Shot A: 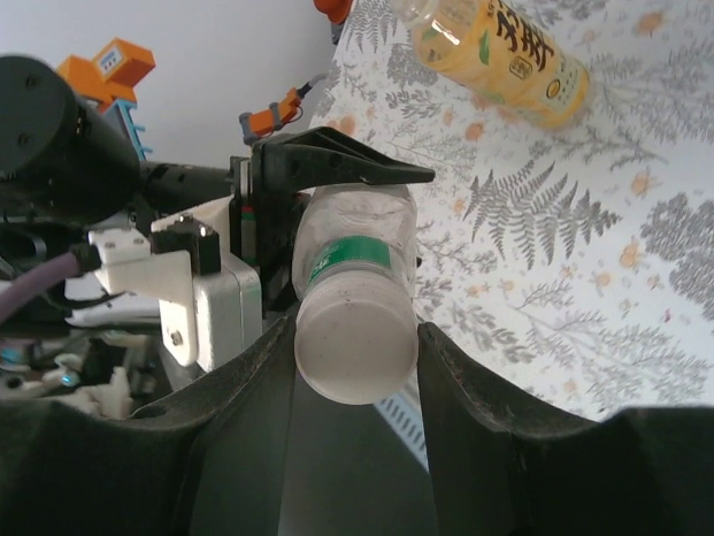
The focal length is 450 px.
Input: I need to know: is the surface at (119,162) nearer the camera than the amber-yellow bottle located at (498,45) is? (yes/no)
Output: Yes.
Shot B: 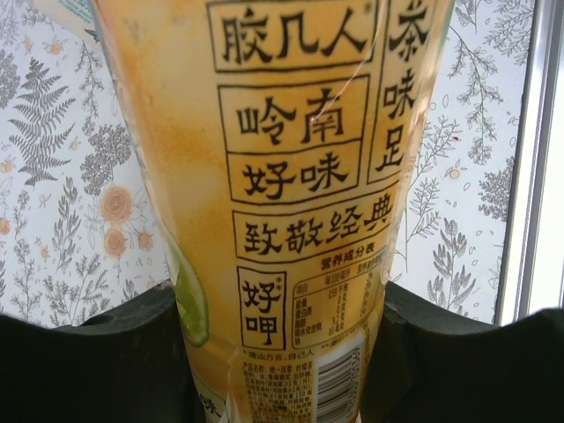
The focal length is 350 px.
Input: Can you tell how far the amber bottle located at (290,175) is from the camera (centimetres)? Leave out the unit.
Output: 5.5
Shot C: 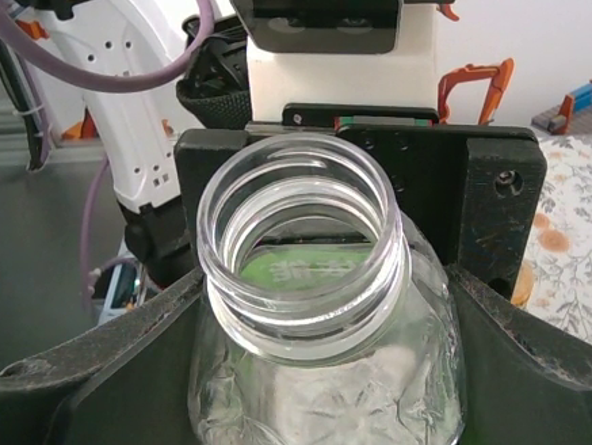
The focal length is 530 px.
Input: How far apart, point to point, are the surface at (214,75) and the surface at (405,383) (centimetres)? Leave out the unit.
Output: 19.1
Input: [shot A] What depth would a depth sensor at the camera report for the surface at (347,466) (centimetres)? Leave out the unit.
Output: 59.9
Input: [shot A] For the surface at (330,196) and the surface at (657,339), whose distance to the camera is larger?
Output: surface at (657,339)
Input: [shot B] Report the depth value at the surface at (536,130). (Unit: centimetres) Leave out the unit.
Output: 28.1
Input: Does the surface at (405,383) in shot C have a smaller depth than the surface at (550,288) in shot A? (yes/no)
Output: Yes.
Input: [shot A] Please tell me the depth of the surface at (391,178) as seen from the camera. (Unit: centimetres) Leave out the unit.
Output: 24.0
